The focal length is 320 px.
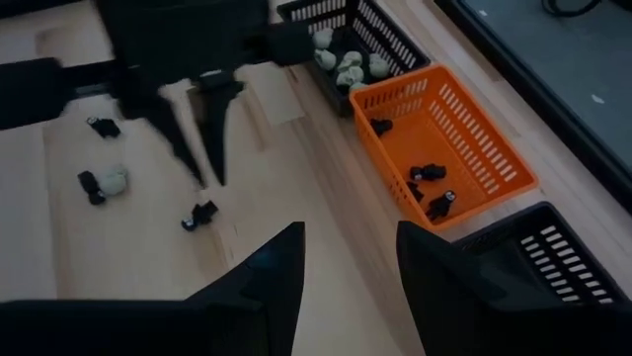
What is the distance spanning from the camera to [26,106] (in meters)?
0.154

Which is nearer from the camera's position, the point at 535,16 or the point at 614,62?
the point at 614,62

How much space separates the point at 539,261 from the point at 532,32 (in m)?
1.674

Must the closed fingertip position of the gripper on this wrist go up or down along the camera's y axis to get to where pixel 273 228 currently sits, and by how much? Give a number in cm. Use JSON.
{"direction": "down", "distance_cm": 2.8}

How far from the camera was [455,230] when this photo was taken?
0.313 metres

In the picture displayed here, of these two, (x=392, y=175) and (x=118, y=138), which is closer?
(x=392, y=175)

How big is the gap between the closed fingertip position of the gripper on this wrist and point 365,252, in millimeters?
199

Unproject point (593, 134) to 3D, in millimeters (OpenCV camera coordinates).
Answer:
(300, -49, 345)

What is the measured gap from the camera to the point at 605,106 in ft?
4.315

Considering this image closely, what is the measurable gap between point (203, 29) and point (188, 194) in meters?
0.205

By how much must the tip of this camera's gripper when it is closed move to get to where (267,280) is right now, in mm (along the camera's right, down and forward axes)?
(-21, 2, -43)

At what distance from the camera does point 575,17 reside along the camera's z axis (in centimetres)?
156.2

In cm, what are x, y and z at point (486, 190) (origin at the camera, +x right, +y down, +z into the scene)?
(17.0, 1.0, 32.4)

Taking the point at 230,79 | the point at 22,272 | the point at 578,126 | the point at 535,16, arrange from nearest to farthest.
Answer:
the point at 230,79
the point at 22,272
the point at 578,126
the point at 535,16

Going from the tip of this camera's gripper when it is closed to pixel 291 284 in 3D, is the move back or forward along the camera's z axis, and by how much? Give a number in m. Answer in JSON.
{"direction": "back", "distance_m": 0.028}

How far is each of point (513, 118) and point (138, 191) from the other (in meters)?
0.424

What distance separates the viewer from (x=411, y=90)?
34.2 cm

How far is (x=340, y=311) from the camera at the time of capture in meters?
0.276

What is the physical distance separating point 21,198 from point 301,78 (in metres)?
0.319

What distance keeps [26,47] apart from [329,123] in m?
0.399

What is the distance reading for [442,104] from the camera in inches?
13.58

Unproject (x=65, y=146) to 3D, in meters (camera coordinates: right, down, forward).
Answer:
(-0.272, -0.036, 0.342)

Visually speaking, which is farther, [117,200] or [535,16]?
[535,16]

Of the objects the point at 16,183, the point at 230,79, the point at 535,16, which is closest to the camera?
the point at 230,79

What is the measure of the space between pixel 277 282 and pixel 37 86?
0.557 feet

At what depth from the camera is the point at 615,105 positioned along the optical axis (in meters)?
1.318

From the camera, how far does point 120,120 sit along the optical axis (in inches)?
14.15
